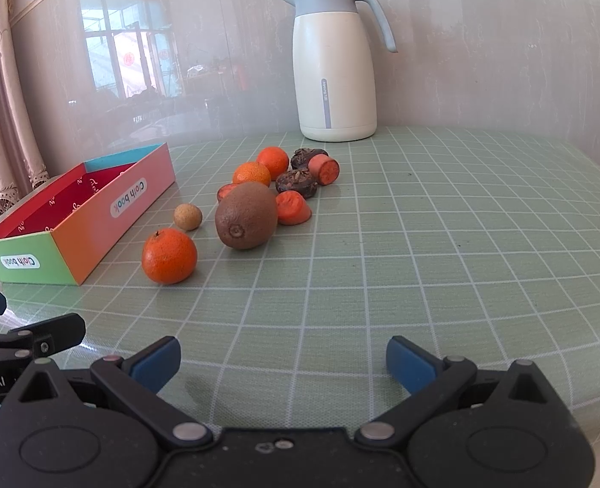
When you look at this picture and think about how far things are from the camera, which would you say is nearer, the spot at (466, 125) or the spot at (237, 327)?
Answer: The spot at (237, 327)
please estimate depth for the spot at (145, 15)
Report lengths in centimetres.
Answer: 48.3 centimetres
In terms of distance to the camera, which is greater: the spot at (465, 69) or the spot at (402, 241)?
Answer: The spot at (465, 69)
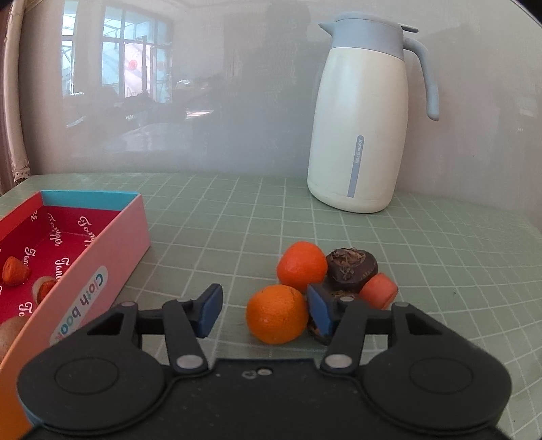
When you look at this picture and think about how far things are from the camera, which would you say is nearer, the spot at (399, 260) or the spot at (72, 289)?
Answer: The spot at (72, 289)
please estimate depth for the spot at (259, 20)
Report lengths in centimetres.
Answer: 30.0 centimetres
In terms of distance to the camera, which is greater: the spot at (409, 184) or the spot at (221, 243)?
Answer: The spot at (409, 184)
